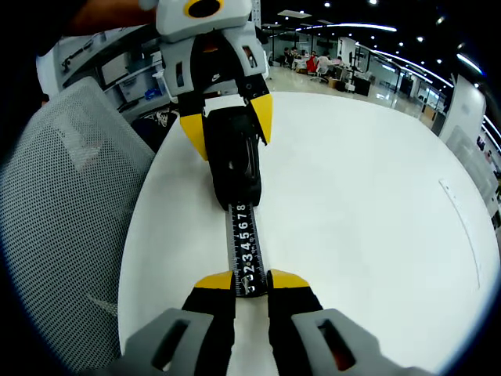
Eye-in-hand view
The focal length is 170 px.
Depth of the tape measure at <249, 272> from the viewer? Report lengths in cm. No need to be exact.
11cm from the camera.
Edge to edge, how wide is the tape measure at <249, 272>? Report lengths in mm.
Roughly 23mm.
